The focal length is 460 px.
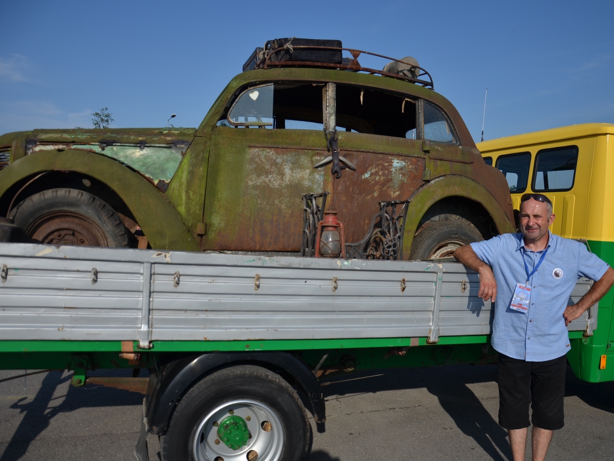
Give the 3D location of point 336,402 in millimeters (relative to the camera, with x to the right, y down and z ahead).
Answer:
(276, 1587, 4273)

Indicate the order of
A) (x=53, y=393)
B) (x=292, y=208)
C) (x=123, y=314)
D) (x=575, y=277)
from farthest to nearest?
1. (x=53, y=393)
2. (x=292, y=208)
3. (x=575, y=277)
4. (x=123, y=314)

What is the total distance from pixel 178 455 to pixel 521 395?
2049 mm

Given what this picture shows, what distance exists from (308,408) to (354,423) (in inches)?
33.7

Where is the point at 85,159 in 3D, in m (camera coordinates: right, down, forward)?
(-1.54, -0.50, 3.25)

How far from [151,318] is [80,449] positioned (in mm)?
1659

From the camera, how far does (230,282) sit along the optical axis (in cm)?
238

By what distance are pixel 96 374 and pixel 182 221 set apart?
2432mm

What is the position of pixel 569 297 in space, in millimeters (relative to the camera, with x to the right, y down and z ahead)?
(1696, 433, 2961)

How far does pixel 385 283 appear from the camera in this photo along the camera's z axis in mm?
2670

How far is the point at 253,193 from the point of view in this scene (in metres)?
3.52

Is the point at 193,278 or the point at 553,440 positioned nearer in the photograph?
the point at 193,278

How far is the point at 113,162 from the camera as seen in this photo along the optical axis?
10.7 feet

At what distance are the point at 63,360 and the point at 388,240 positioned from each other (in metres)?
2.32

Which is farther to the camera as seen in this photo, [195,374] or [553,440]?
[553,440]

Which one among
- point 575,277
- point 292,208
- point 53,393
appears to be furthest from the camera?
point 53,393

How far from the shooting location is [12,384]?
4.52 metres

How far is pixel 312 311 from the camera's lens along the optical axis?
254 centimetres

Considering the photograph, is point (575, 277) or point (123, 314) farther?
point (575, 277)

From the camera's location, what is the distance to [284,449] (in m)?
2.68

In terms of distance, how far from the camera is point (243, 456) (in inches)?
106

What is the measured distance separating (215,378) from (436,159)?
104 inches

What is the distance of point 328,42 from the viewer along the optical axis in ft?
12.6
